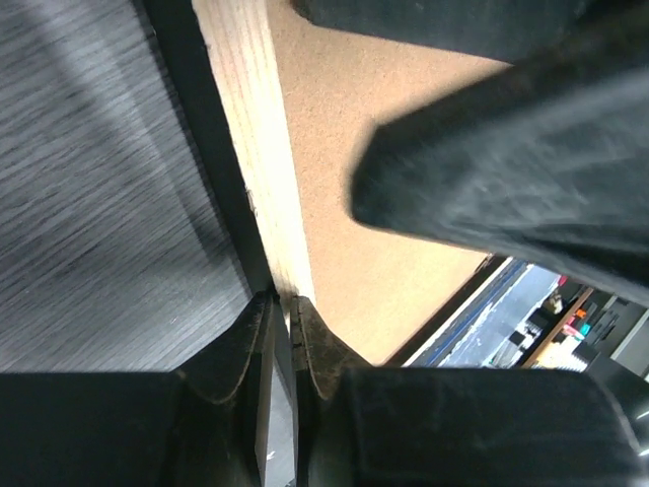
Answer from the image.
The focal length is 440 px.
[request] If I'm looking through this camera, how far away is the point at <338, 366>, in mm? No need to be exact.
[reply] Approximately 83 millimeters
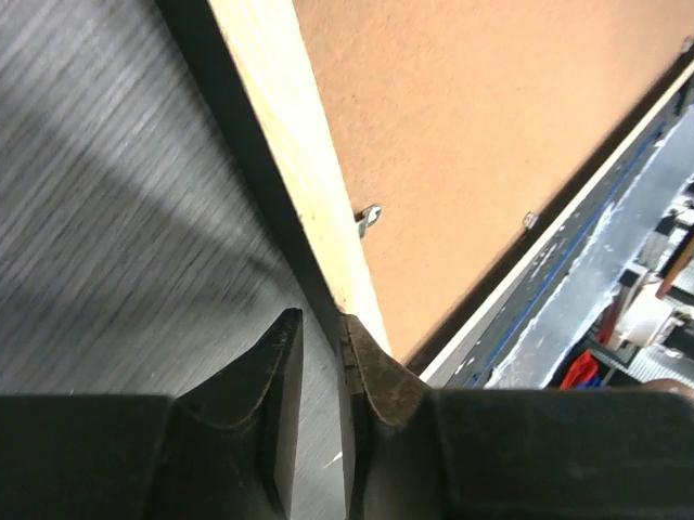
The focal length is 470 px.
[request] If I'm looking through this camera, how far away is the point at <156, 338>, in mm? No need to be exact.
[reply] Approximately 123 millimeters
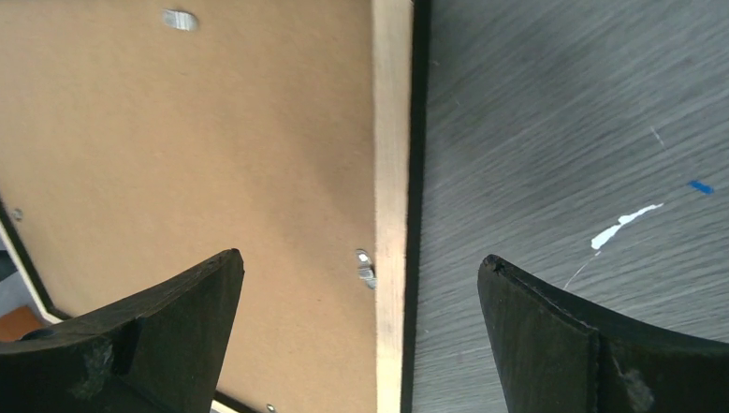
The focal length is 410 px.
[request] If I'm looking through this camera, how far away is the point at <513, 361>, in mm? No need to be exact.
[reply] Approximately 115 millimeters
